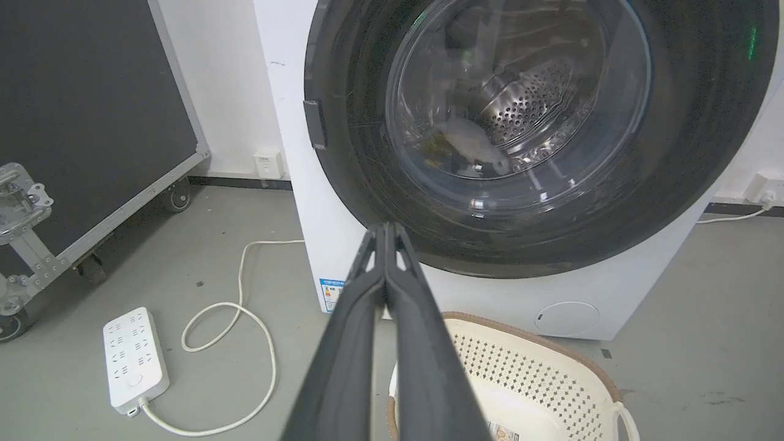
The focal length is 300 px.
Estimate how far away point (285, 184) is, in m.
1.19
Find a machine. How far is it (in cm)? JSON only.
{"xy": [523, 126], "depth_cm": 41.2}
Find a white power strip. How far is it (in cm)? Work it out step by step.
Location: (137, 372)
Edges: (107, 370), (162, 354)
Apparent span = sqrt((162 - 107)^2 + (370 - 354)^2) = 57 px
Real span: about 11.1 cm
Distance = focal length * real span / apparent span = 300 * 11.1 / 57 = 58.4 cm
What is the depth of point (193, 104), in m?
1.05
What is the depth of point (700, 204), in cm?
39.5
